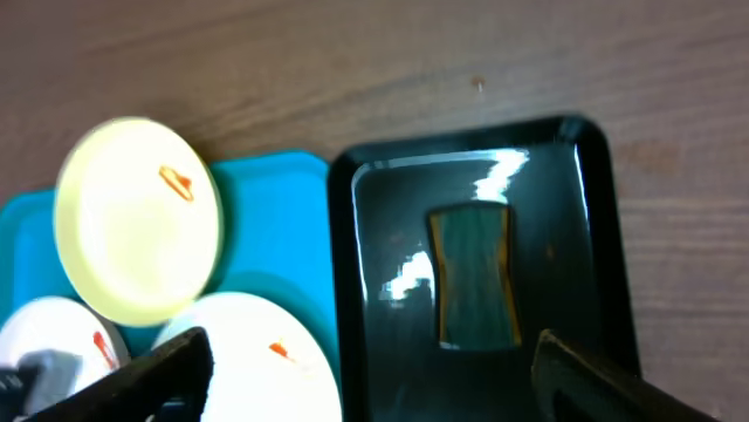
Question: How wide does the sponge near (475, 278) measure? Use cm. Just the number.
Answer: 5.2

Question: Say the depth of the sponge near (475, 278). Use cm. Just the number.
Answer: 27.7

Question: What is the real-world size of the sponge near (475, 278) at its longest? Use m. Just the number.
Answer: 0.108

